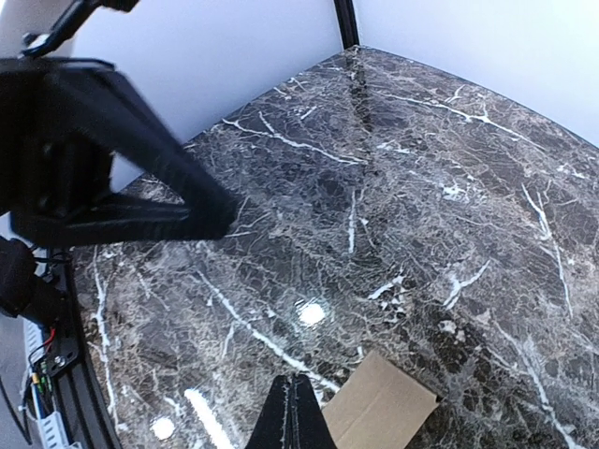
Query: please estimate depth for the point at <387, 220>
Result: It's 0.337 m away.
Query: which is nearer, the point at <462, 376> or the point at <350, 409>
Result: It looks like the point at <350, 409> is nearer.
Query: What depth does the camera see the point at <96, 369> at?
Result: The point at <96, 369> sits about 0.307 m away.
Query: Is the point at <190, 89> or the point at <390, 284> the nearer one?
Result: Should be the point at <390, 284>.
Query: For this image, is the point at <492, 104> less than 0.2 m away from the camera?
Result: No
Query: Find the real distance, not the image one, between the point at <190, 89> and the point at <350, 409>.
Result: Roughly 0.562 m in a straight line.
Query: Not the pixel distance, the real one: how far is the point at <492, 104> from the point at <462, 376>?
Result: Around 0.406 m, point to point.
